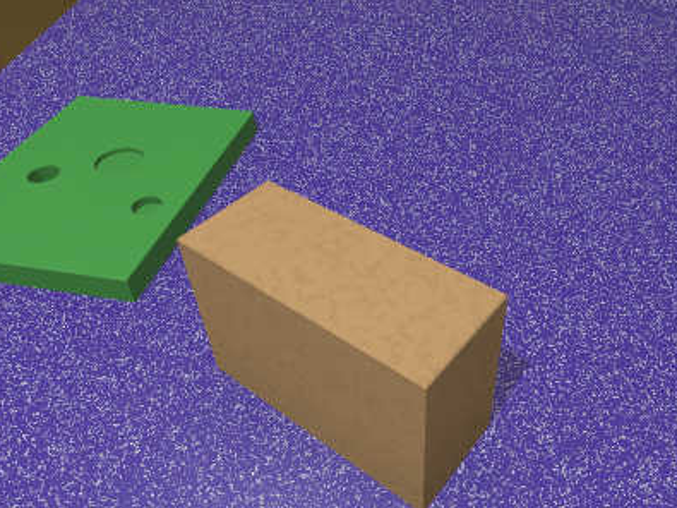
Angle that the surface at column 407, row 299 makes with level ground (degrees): 0
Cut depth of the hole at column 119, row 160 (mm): 3
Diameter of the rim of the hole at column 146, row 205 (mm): 18
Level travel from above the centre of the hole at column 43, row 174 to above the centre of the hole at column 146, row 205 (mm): 85
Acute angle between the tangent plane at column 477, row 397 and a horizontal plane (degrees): 90
